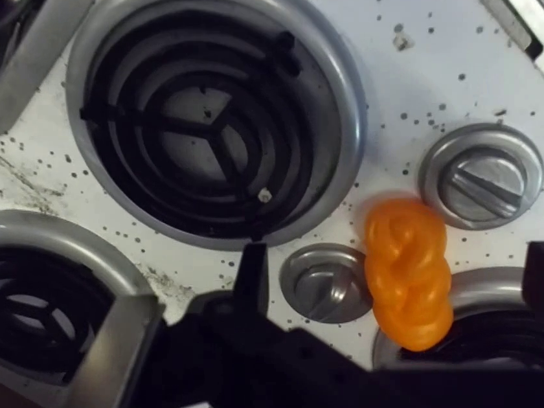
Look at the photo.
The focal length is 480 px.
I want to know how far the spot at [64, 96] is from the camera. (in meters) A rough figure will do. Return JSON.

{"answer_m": 0.23}

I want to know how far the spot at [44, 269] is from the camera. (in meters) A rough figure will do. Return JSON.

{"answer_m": 0.28}

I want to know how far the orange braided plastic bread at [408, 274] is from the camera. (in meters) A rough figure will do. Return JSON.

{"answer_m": 0.21}

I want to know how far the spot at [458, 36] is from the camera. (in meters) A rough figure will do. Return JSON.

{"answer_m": 0.18}

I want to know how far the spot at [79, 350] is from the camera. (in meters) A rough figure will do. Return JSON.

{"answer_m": 0.31}

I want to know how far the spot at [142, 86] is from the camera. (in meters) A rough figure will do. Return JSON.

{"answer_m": 0.21}

